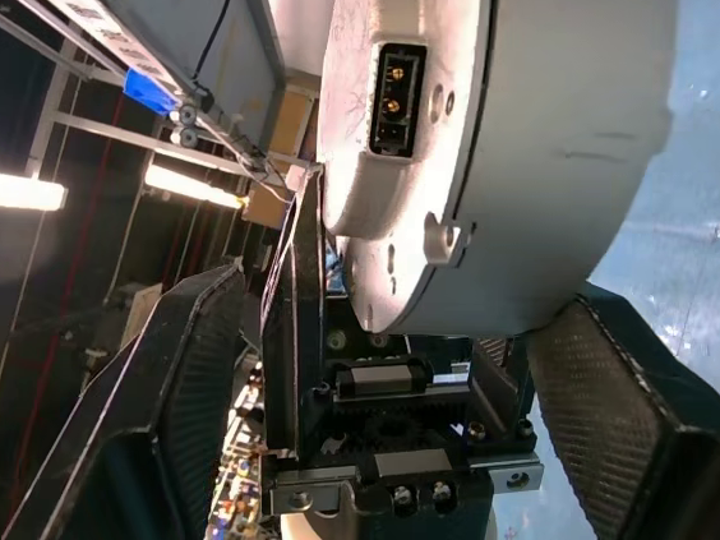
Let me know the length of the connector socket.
16 millimetres
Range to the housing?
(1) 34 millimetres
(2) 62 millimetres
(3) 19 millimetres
(2) 62 millimetres
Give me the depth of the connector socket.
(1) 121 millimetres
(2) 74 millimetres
(2) 74 millimetres
